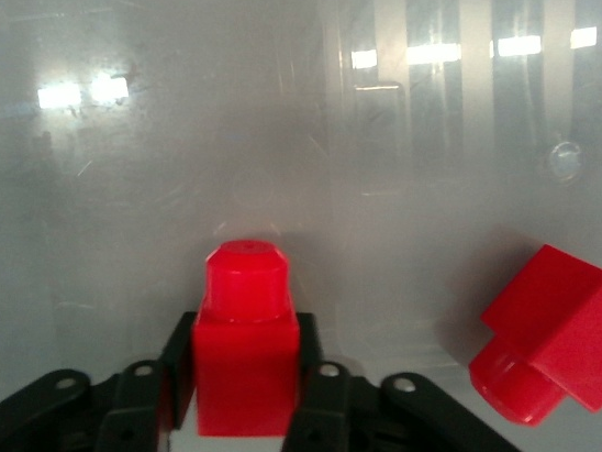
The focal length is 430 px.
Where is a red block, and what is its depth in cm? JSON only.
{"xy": [244, 354], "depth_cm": 12.7}
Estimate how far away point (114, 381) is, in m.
0.121
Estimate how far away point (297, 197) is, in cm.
15.1
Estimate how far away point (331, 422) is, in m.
0.088
